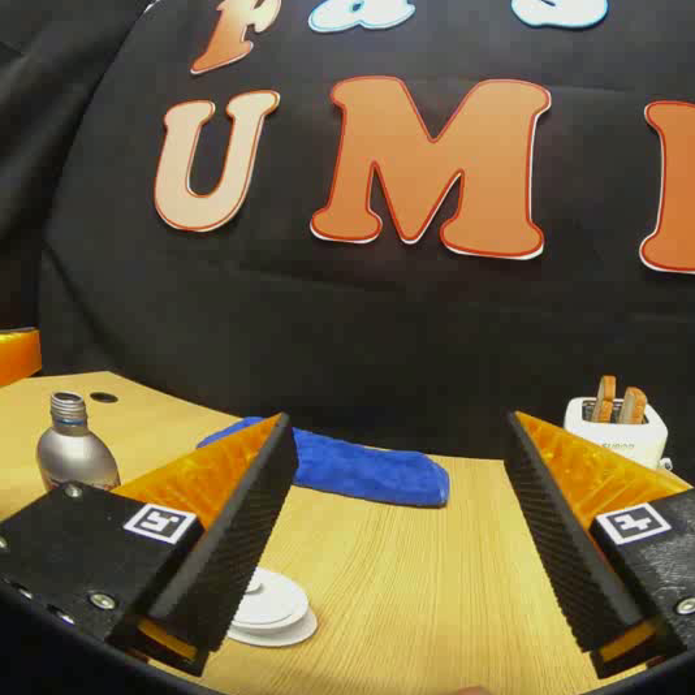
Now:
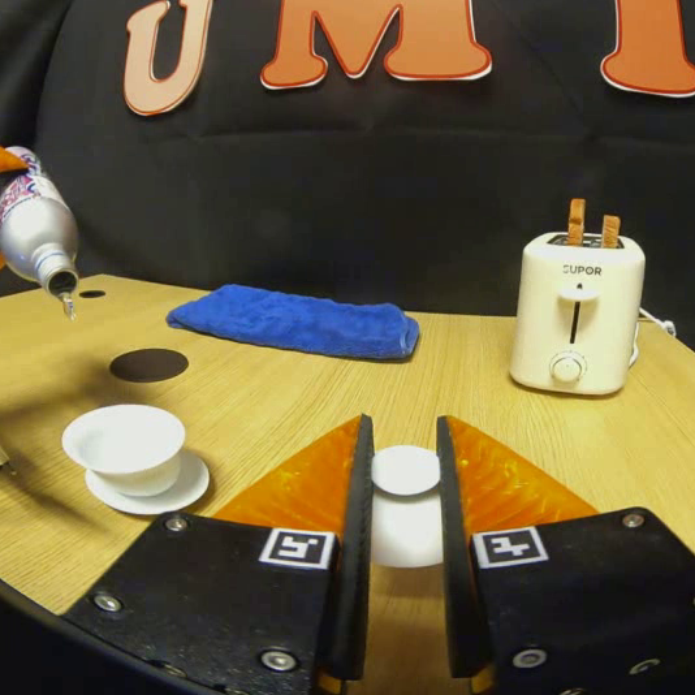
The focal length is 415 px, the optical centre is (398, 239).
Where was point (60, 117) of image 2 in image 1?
[81, 200]
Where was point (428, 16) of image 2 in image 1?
[489, 187]
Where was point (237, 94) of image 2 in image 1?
[280, 228]
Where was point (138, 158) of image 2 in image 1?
[165, 269]
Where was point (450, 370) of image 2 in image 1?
[484, 515]
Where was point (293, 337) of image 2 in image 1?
[336, 483]
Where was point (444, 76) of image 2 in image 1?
[497, 253]
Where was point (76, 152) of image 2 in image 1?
[95, 244]
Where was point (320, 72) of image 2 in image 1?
[374, 231]
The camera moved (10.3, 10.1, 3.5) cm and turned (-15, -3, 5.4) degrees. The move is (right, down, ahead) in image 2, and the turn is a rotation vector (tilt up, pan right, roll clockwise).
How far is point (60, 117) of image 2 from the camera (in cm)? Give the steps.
Same point in image 1: (81, 200)
Lens distortion: too large to triangulate
Depth ≈ 72.7 cm
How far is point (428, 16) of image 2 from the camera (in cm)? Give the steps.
Same point in image 1: (489, 187)
Lens distortion: too large to triangulate
Depth ≈ 51.3 cm
